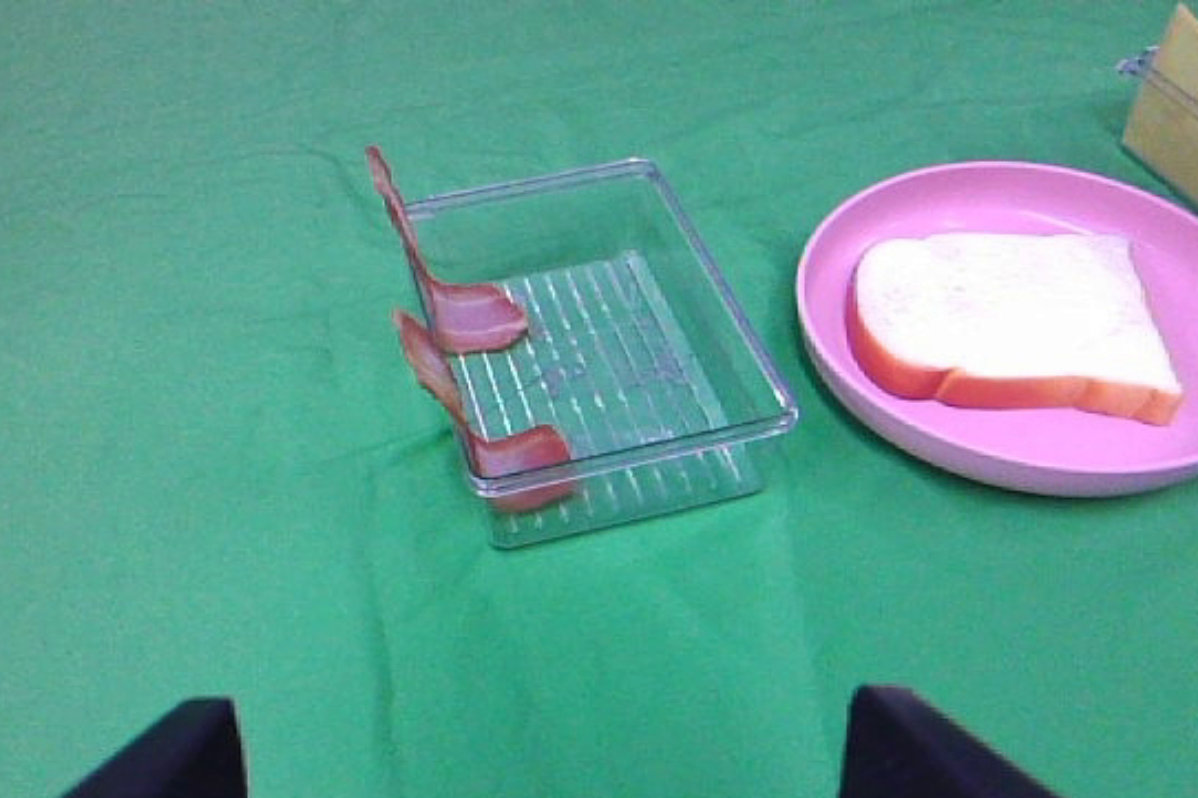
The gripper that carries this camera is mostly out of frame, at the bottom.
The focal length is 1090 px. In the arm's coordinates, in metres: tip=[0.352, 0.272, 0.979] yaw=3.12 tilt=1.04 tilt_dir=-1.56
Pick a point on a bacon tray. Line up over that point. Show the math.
Bacon tray: pixel (719, 332)
Going straight down, the gripper lands: below the picture
Error right in the picture ≈ 0.076 m
Error up in the picture ≈ 0.311 m
Picture right, in the arm's axes = (cos(yaw), sin(yaw)) = (cos(3.12), sin(3.12)) = (-1.000, 0.022)
Picture up, in the arm's axes = (-sin(yaw), cos(yaw)) = (-0.022, -1.000)
Move = error right × picture right + error up × picture up = 0.076 × (-1.000, 0.022) + 0.311 × (-0.022, -1.000) = (-0.083, -0.309) m
New position = tip + move = (0.352, 0.272) + (-0.083, -0.309) = (0.269, -0.037) m
Length of the move = √((-0.083)² + (-0.309)²) = 0.320 m
Lined up before the move (within 0.02 m)? 0.320 ≥ 0.02, so no
